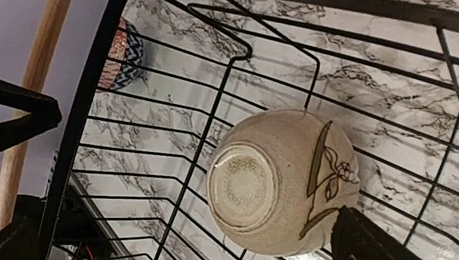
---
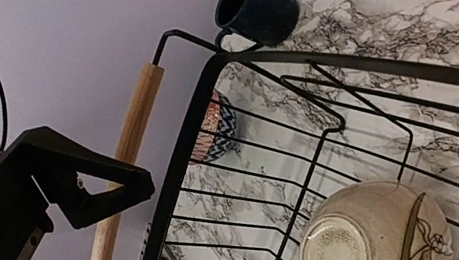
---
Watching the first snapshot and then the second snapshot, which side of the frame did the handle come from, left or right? left
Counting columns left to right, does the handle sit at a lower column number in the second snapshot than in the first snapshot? no
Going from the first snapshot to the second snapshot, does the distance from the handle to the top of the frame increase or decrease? increase
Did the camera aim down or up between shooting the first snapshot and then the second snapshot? up
